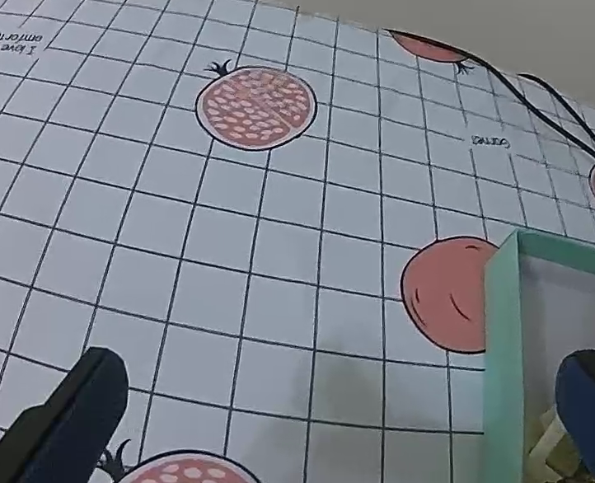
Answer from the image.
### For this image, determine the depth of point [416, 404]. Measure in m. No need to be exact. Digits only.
0.19

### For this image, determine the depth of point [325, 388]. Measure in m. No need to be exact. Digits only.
0.19

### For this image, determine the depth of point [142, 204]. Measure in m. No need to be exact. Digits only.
0.22

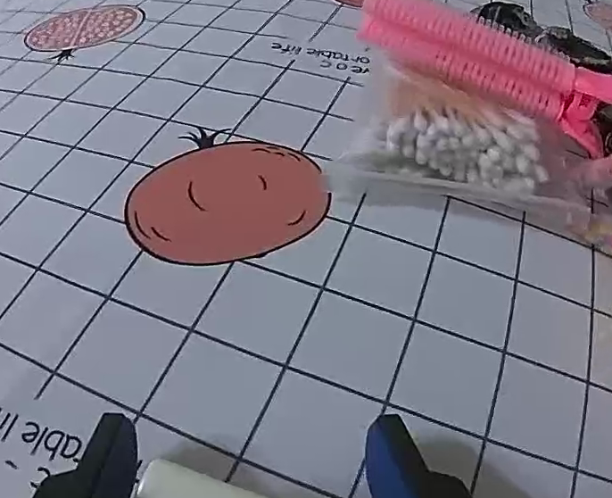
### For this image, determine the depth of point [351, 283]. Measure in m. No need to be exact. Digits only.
0.17

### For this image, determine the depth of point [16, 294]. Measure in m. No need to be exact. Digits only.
0.16

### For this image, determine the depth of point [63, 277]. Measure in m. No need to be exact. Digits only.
0.16

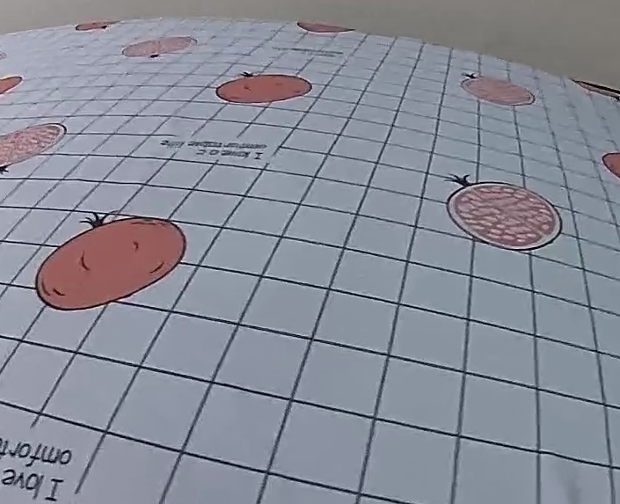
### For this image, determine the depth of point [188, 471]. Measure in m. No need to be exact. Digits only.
0.16

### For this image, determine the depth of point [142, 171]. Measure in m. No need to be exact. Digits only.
0.30

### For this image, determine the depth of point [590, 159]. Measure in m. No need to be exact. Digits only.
0.36

